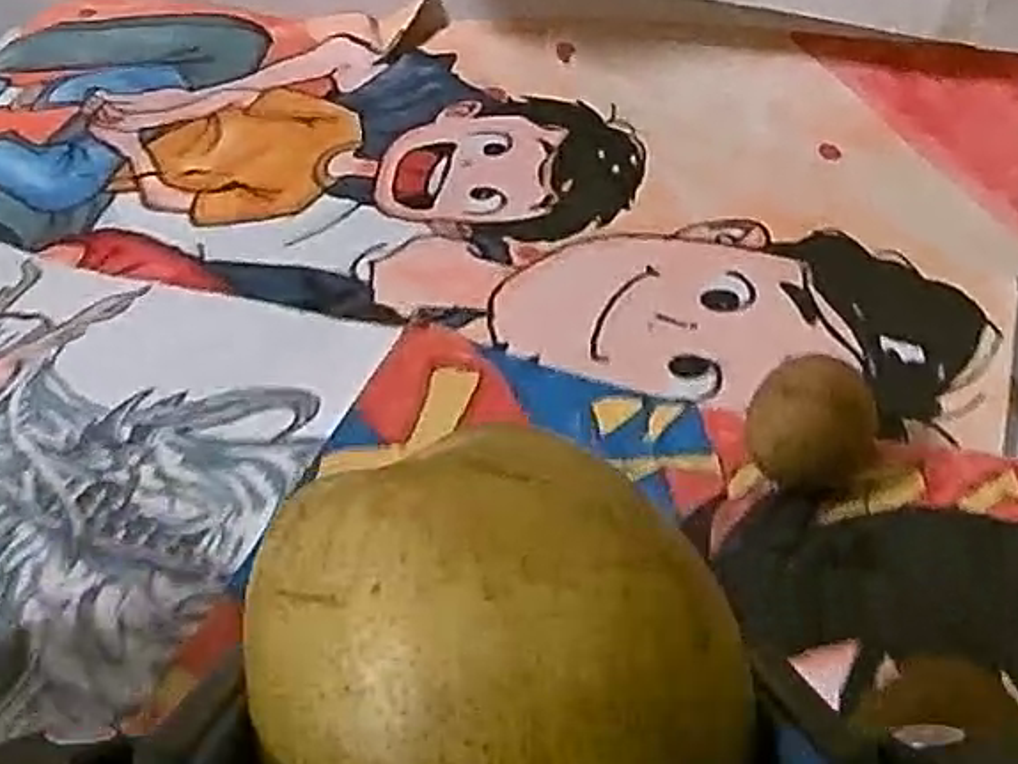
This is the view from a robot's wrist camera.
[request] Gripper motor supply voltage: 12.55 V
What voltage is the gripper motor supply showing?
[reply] The gripper motor supply is showing 12.55 V.
[request] What's the as-the-crow-flies distance from the yellow-green pear at (502, 736) to the small round brown fruit at (816, 417)? Reply in plain English.
[reply] It comes to 16.3 cm.
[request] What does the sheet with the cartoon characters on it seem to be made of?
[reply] Paper, or something like it
[request] how far away is the small round brown fruit at (816, 417) from the camera in this shot
Reply in plain English.
[reply] Close to 25.5 cm.
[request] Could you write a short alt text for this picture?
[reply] A large yellow-green fruit and small round brown objects sit in front of colorful cartoon artwork and a gray sketch.
[request] Is the small round brown fruit at (816, 417) small enough across to fit a 6.3 cm opening? (yes/no)
[reply] yes
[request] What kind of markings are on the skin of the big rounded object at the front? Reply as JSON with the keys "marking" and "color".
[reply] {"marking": "small specks", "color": "dark brown"}
